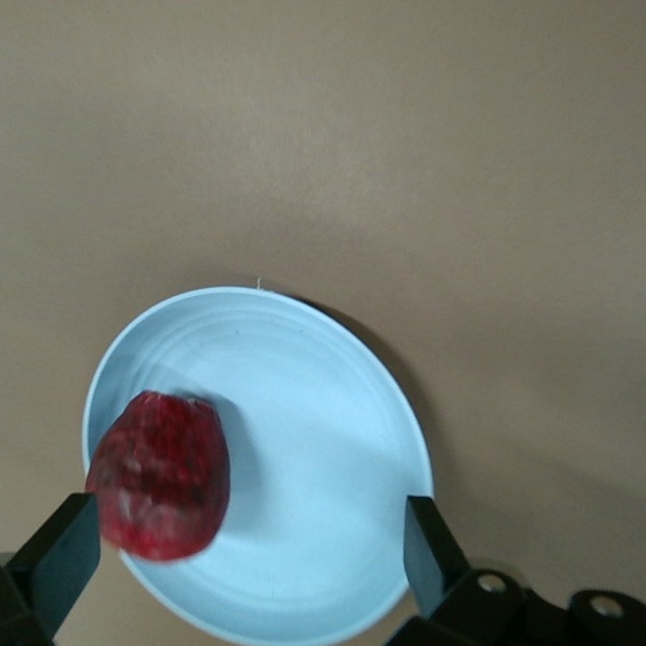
### How far ahead of the fingertips, along the approach axis, is the light blue plate near 302,564?
approximately 11.5 cm

### Does the direction the gripper faces take it within 2.6 cm of the dark red apple near 159,471? Write 1 for yes and 0 for no.
0

### Find the left/right offset of the light blue plate near 302,564 relative to the tips of the gripper.
right: 2.0 cm

